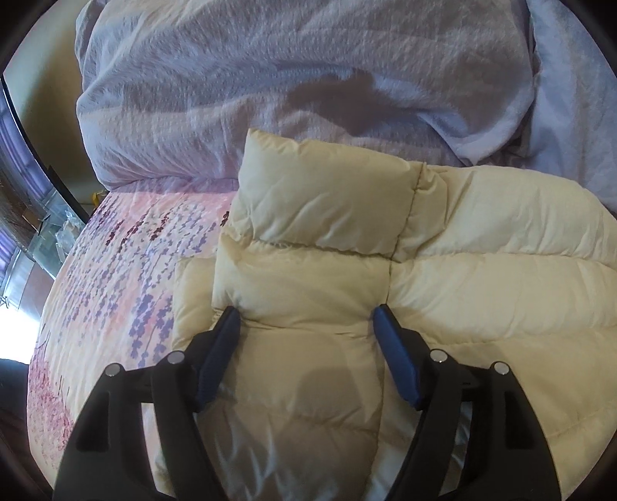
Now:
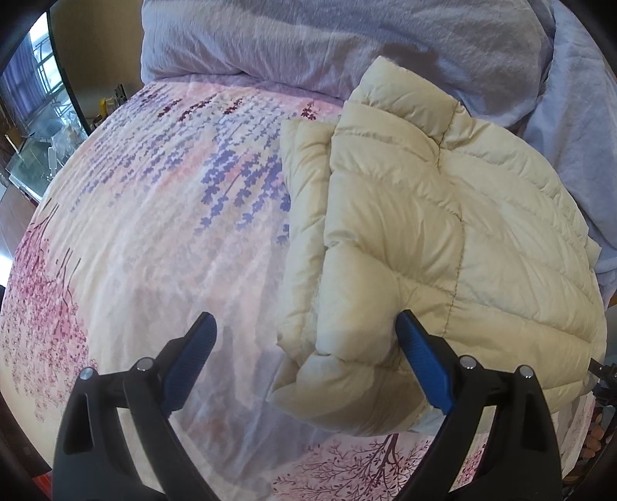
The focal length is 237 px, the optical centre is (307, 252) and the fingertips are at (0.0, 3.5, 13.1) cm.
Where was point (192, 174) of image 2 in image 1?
[124, 323]
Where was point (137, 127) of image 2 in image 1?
[92, 258]
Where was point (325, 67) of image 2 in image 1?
[231, 153]
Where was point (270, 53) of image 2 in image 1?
[175, 155]
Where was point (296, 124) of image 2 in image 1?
[182, 269]
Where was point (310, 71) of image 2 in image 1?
[220, 162]
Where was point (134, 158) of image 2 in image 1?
[90, 298]
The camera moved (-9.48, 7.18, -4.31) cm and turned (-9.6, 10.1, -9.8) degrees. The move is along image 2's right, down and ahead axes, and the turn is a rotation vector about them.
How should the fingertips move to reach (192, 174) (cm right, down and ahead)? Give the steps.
In image 1: (124, 323)
Lens distortion: too large to triangulate
Estimated depth ≈ 17.0 cm
Right of the camera ≈ -9.4 cm
Down from the camera ≈ -6.3 cm
From the fingertips = (right, down, depth) - fingertips = (-9.4, -6.3, 17.0) - (0.0, 3.5, 13.1) = (-9.4, -9.8, 3.9) cm
Between the fingers? no
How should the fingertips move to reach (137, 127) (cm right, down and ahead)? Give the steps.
In image 1: (92, 258)
Lens distortion: too large to triangulate
Estimated depth ≈ 18.8 cm
Right of the camera ≈ -19.3 cm
Down from the camera ≈ -14.1 cm
From the fingertips = (right, down, depth) - fingertips = (-19.3, -14.1, 18.8) - (0.0, 3.5, 13.1) = (-19.3, -17.6, 5.7) cm
Between the fingers? no
